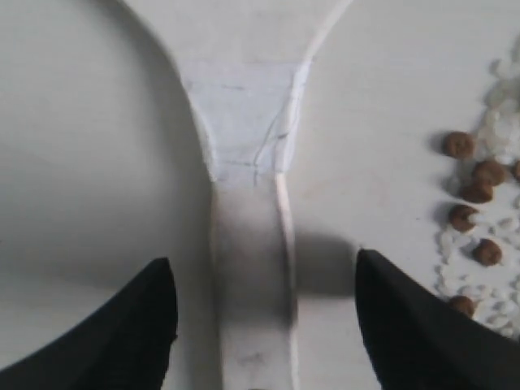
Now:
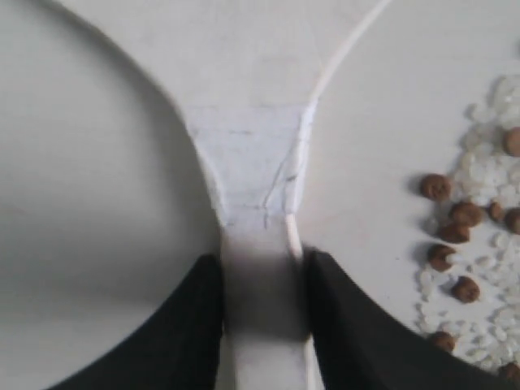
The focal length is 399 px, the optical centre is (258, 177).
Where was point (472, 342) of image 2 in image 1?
[493, 308]
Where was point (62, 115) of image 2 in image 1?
[90, 70]
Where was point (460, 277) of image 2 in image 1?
[482, 239]
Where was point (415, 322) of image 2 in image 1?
[435, 286]
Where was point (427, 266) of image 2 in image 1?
[448, 227]
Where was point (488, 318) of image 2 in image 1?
[510, 284]
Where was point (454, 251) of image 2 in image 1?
[476, 211]
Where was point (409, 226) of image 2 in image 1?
[429, 185]
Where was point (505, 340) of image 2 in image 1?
out of view
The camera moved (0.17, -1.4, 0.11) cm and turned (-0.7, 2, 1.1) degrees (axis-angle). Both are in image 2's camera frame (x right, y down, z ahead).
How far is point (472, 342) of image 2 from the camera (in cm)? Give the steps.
In image 1: (493, 308)
Lens distortion: small
Corrected for the turn = (493, 308) rotated by (0.7, -2, -1.1) degrees = (476, 296)
Disparity in y = 296 - 342 = -46 px
Pixels from centre = 296 - 177 = 119 px
Depth = (focal length * move down - pixels from centre * move ahead) / disparity = (399 * (-1.4) - 119 * 0.11) / (-46) = (-558.6 - 13.09) / (-46) = -571.69 / (-46) = 12.4 cm
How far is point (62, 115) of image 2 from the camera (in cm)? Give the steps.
In image 1: (90, 70)
Lens distortion: small
Corrected for the turn = (90, 70) rotated by (0.7, -2, -1.1) degrees = (71, 66)
Disparity in y = 66 - 115 = -49 px
Pixels from centre = 66 - 177 = -111 px
Depth = (focal length * move down - pixels from centre * move ahead) / disparity = (399 * (-1.4) - (-111) * 0.11) / (-49) = (-558.6 - (-12.21)) / (-49) = -546.39 / (-49) = 11.2 cm
